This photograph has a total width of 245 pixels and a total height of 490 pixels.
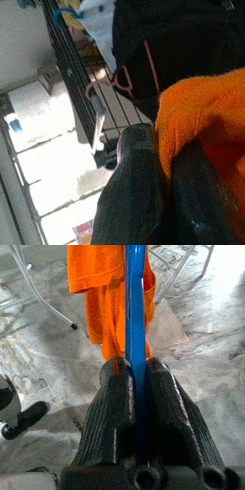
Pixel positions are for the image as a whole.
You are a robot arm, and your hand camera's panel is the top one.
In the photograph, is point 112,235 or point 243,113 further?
point 243,113

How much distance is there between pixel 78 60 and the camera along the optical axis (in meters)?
0.675

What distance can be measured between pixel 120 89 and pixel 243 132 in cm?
58.6

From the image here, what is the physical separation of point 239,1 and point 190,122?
0.684 m

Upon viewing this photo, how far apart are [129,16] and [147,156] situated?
1.771ft

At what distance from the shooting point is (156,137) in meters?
0.072

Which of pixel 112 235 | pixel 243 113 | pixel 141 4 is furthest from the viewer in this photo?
pixel 141 4

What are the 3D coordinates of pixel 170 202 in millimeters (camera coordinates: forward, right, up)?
(64, 12, -20)

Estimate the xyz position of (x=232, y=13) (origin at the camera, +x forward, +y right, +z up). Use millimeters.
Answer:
(615, 265, 264)

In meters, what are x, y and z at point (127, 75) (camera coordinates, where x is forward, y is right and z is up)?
(0.632, 0.013, 0.111)

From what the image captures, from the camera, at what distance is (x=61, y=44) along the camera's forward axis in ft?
2.713

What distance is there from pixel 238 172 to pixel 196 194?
42mm

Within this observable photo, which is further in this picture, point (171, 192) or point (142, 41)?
point (142, 41)

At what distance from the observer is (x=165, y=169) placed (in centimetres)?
6.7

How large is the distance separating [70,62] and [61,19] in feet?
0.379

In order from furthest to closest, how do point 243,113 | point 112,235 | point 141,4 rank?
point 141,4, point 243,113, point 112,235

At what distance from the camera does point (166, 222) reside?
0.197 feet

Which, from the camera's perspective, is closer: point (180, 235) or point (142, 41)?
point (180, 235)

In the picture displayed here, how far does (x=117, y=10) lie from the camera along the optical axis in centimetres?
55.8

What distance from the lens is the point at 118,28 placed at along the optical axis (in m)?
0.572

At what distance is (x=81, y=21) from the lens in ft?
2.300

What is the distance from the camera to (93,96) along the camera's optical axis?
25.45 inches
